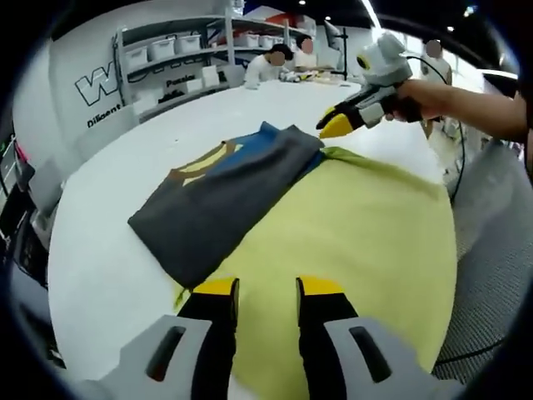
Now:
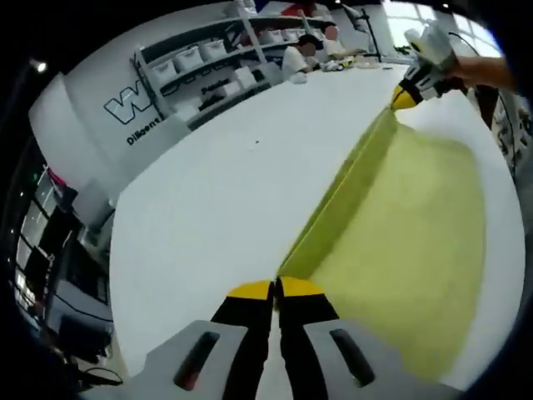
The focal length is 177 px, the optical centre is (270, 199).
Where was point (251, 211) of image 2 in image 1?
[146, 196]
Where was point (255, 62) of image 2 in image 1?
[224, 62]
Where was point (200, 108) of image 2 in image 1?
[159, 101]
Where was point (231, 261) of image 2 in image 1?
[122, 233]
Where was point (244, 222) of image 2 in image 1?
[138, 205]
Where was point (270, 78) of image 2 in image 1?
[230, 81]
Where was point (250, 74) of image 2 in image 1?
[215, 74]
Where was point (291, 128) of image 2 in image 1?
[209, 130]
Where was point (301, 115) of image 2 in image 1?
[226, 119]
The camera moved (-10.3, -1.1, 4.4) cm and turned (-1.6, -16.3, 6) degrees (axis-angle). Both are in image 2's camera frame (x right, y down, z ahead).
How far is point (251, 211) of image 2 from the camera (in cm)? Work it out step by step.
Match in image 1: (146, 196)
Lens distortion: too large to triangulate
Depth by eye ~ 24.3 cm
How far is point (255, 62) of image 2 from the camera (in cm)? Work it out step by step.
Match in image 1: (224, 62)
Lens distortion: too large to triangulate
Depth by eye ~ 242.3 cm
